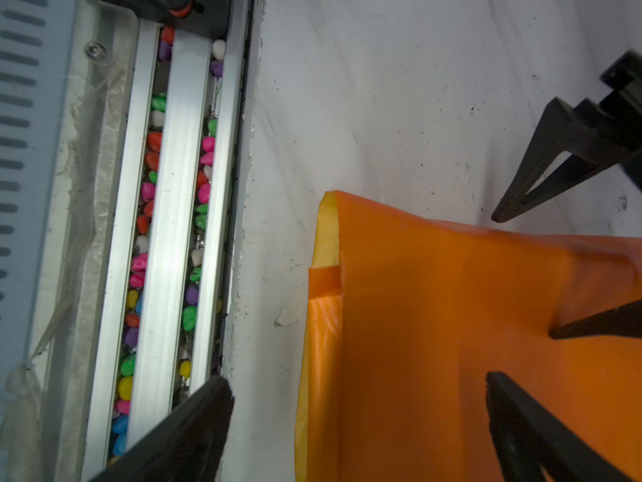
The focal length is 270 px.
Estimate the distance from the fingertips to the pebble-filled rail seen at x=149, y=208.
Approx. 16.1 cm
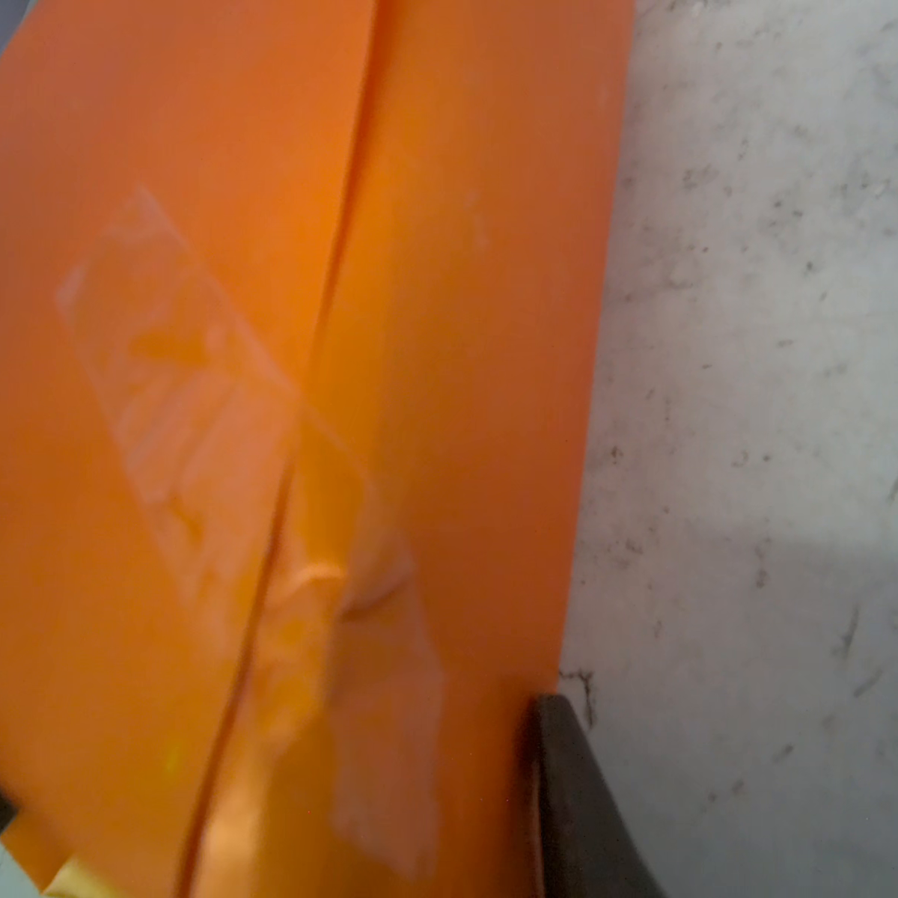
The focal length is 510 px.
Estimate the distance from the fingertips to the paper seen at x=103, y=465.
Approx. 7.8 cm
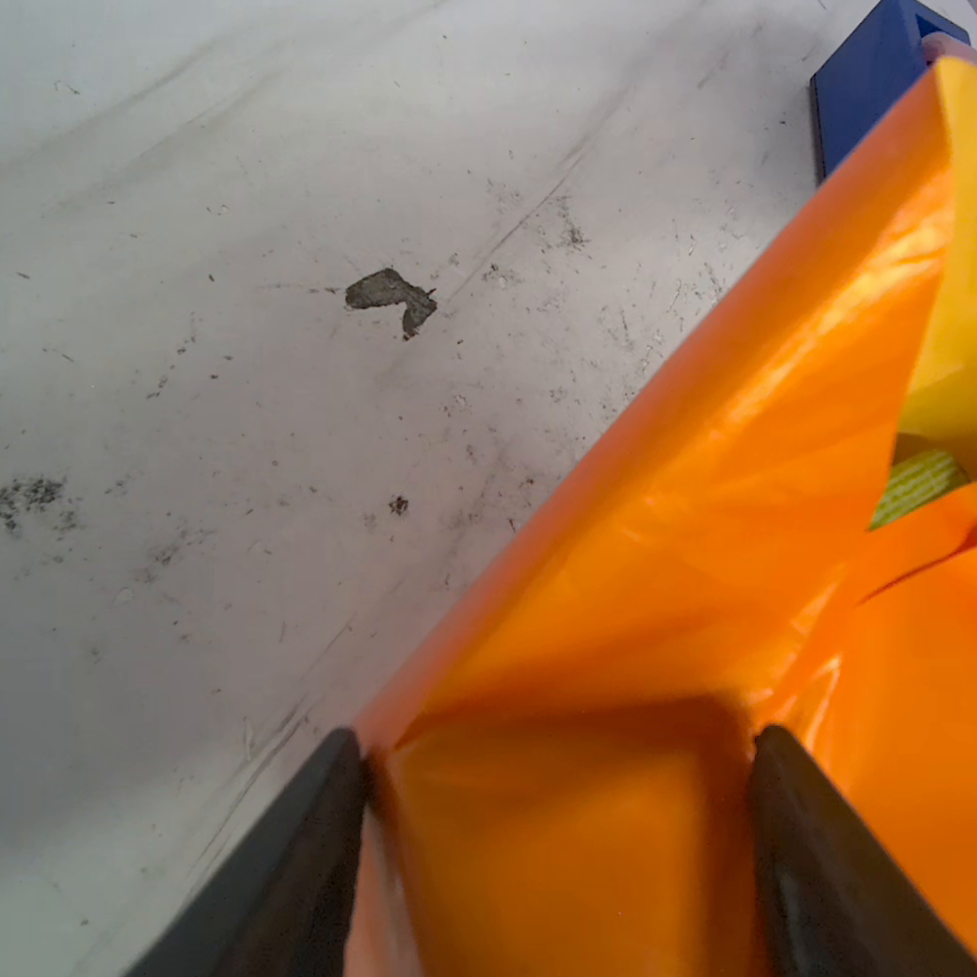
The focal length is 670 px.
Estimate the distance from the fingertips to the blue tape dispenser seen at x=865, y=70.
Approx. 39.4 cm
